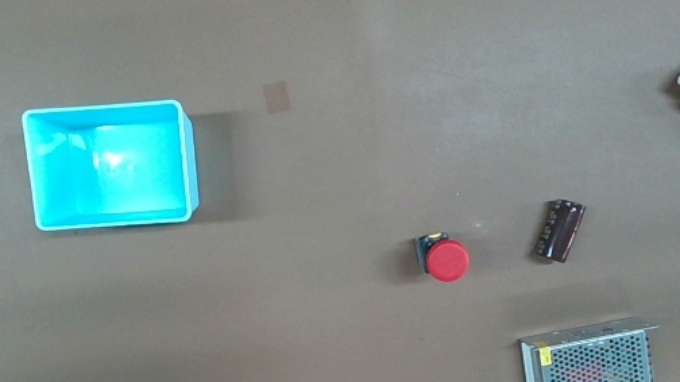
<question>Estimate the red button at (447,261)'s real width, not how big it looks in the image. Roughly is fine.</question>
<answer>I'd say 4 cm.</answer>
